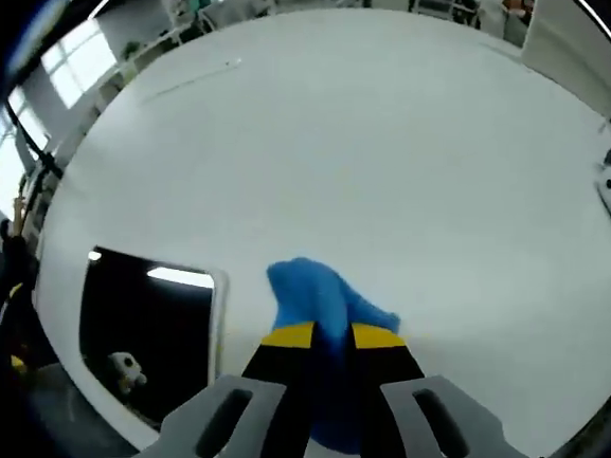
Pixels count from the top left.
Question: checking depth order, the spot at pixel [398, 396] or the blue cleaning cloth seen at [315, 298] nearer the camera?
Options: the blue cleaning cloth seen at [315, 298] | the spot at pixel [398, 396]
Answer: the spot at pixel [398, 396]

Question: What's the camera's distance to the spot at pixel [459, 382]?
Options: 9 cm | 5 cm
Answer: 9 cm

Question: Say which is nearer to the lens: the spot at pixel [398, 149] or the spot at pixel [254, 139].
Options: the spot at pixel [254, 139] | the spot at pixel [398, 149]
Answer: the spot at pixel [398, 149]

Question: the camera and the spot at pixel [298, 59] less than 51 cm apart?
Options: Yes | No
Answer: Yes

